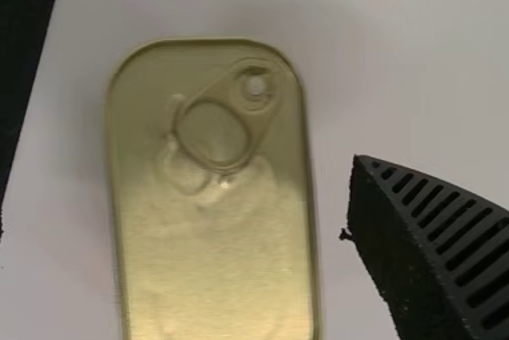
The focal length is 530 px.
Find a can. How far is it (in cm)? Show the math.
Location: (208, 159)
Edges: (115, 229), (313, 211)
Size in the image = sqrt((313 - 115)^2 + (229 - 211)^2) = 199 px
Actual size ≈ 6.5 cm
Depth = focal length * actual size / size in the image = 530 * 6.5 / 199 = 17.3 cm
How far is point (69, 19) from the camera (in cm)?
17.7
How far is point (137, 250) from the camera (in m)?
0.166
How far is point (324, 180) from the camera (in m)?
0.191
